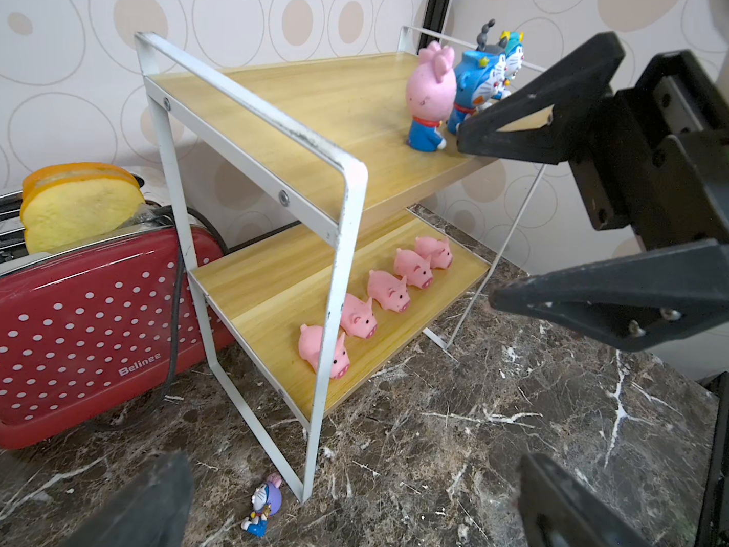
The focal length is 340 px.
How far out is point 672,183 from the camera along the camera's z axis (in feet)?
0.485

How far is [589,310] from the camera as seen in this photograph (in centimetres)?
16.3

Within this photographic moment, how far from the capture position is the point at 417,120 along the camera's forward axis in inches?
7.94

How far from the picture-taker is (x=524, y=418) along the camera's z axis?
0.478 m

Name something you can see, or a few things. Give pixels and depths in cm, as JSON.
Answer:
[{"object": "red polka-dot toaster", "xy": [78, 334], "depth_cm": 31.7}]

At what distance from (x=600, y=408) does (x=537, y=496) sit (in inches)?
21.10

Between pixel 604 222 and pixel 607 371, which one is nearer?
pixel 604 222

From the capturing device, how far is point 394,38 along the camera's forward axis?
68.0 cm

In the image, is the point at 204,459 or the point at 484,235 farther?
the point at 484,235

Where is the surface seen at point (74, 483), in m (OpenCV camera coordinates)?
(-0.298, 0.202, 0.341)

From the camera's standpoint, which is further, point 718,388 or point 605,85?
point 718,388

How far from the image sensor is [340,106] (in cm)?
24.6

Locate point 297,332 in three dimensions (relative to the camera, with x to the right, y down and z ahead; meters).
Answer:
(-0.063, 0.051, 0.317)

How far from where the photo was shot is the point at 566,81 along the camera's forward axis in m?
0.173

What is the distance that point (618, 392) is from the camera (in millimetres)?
536

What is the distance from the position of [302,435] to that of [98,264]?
276 millimetres

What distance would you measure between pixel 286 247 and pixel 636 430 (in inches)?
21.14

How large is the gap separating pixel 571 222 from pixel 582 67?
0.598 m
